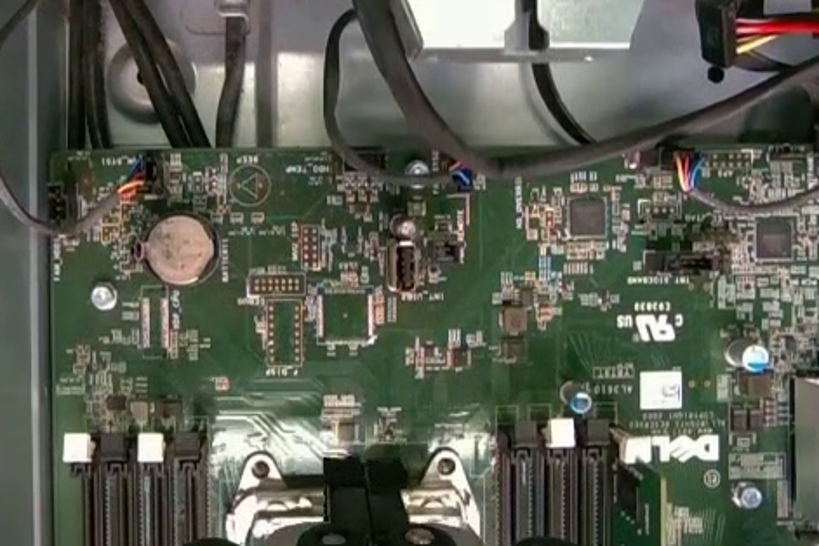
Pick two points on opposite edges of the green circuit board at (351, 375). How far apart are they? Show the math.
True span ≈ 22.6 cm
Opposite edges: (52, 366), (790, 390)
Apparent span = √((790 - 52)² + (390 - 366)²) = 738 px
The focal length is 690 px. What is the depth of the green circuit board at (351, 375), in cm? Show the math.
Depth = focal length · true span / apparent span = 690 · 22.6 / 738 = 21.1 cm
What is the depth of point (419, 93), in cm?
14.5
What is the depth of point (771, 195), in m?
0.211
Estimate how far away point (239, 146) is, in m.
0.207
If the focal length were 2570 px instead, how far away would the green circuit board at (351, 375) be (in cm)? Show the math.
Depth = focal length · true span / apparent span = 2570 · 22.6 / 738 = 78.7 cm
